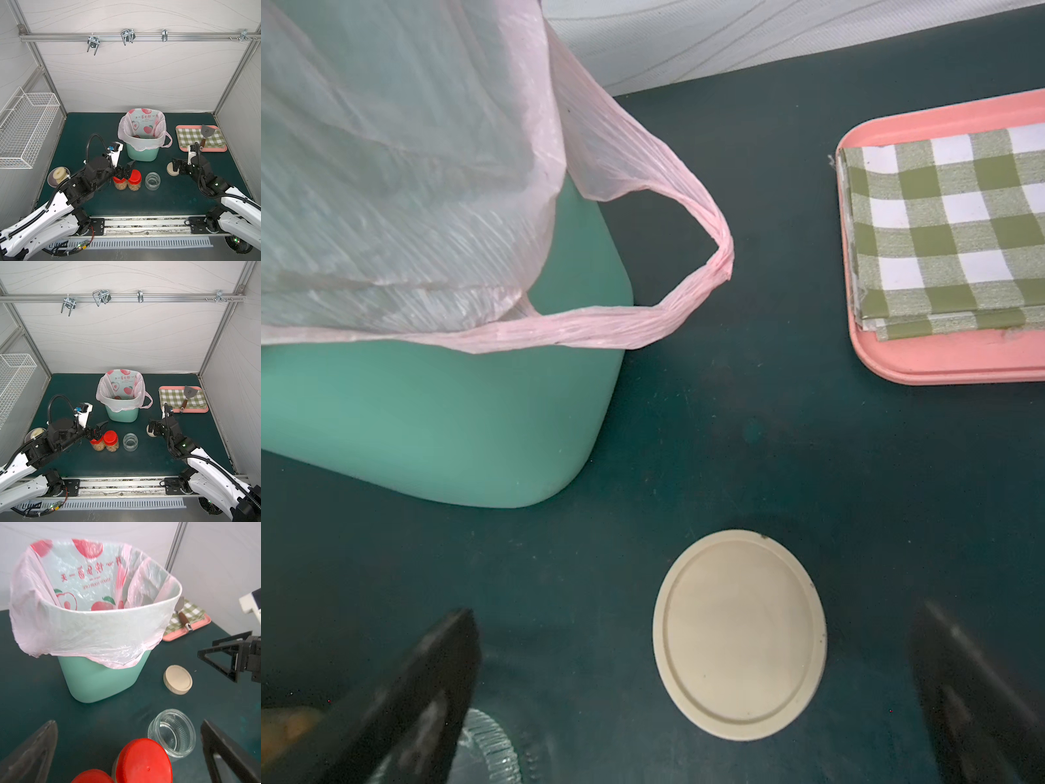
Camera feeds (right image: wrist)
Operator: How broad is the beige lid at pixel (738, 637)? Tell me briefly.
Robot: The beige lid at pixel (738, 637) measures 80 millimetres across.
